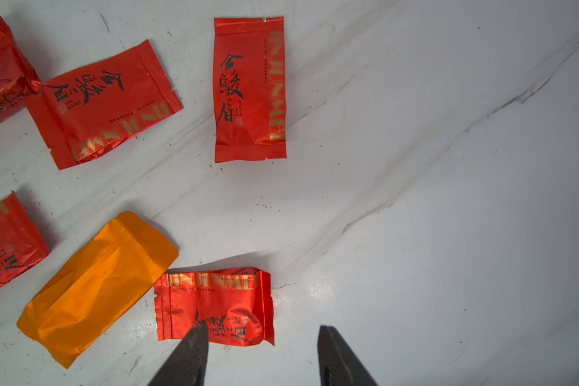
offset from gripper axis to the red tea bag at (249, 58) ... left: 1.4 cm; up: 10.2 cm
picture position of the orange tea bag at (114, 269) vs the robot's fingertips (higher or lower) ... higher
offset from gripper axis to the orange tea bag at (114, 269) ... left: 11.6 cm; down: 3.2 cm
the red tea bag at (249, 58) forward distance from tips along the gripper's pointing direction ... 14.1 cm
